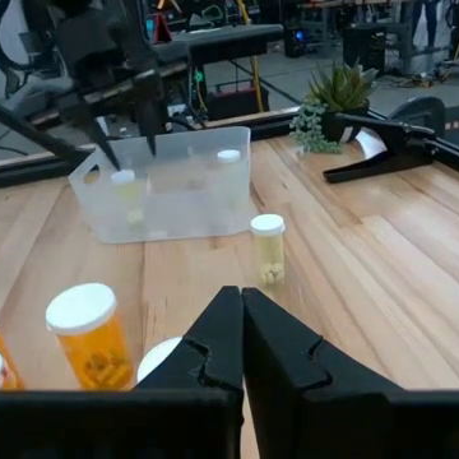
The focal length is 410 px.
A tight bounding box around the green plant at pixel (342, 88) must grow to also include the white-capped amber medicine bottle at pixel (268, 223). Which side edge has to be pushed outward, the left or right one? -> left
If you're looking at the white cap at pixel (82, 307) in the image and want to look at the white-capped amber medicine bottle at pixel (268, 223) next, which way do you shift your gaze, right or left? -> right
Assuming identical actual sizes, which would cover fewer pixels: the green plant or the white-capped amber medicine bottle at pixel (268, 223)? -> the green plant
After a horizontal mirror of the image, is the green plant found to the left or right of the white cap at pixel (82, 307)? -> left
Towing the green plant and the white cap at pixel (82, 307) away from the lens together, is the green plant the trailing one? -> no
